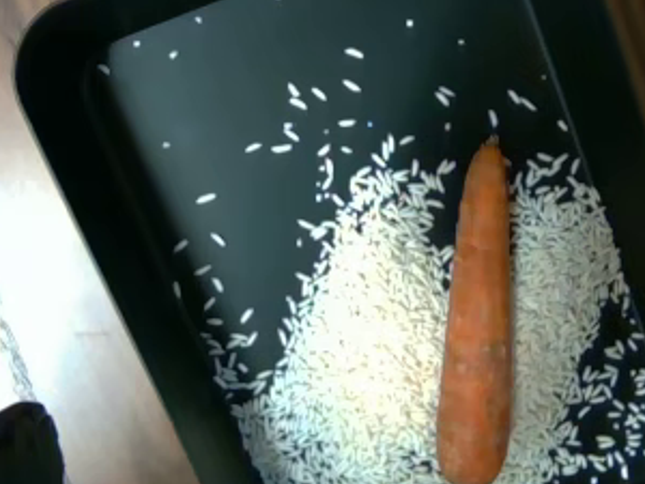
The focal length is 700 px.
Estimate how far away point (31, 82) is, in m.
0.22
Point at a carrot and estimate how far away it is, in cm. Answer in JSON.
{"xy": [478, 364], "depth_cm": 25.5}
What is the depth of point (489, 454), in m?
0.26
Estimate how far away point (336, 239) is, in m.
0.27
